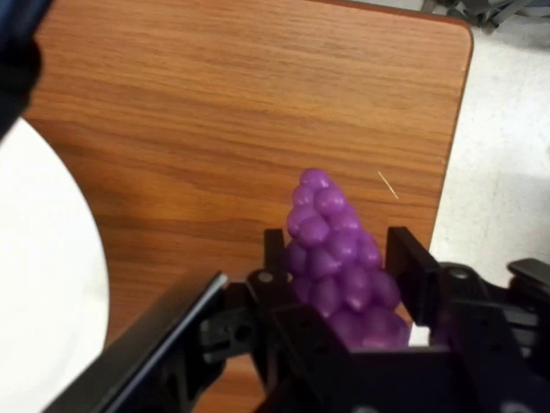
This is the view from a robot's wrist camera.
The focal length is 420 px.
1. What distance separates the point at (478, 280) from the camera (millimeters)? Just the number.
124
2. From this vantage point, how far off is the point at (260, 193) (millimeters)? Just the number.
265
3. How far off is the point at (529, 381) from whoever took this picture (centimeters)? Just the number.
7.5
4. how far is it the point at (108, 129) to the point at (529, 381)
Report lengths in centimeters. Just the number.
24.5
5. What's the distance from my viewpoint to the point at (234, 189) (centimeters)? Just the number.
26.5
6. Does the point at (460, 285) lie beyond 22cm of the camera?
no
